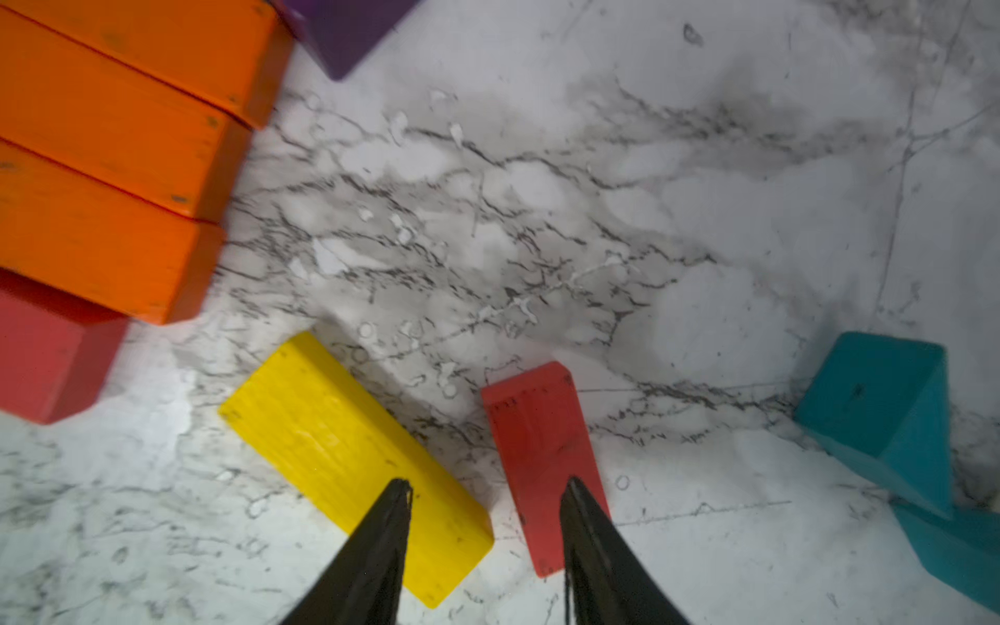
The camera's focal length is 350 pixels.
**For a grab at the centre of this view, which way should the robot correct to get the orange bar located at (88, 239), left or right?
A. right B. left**
B

**Does nudging the orange bar located at (88, 239) toward the right edge of the picture mean closing in on the red block located at (533, 404) sideways?
A. yes B. no**
A

**If pixel rows were numbered from the bottom of the photo upward, which of the red block located at (533, 404) or the orange bar located at (88, 239) would sit on a lower-numbered row?
A. the orange bar B. the red block**
B

**An instruction says 'move ___ from the red block located at (533, 404) to reach the yellow bar located at (300, 411)' in the camera's view. Which word would make it wrong, left or right?
A. right B. left**
A

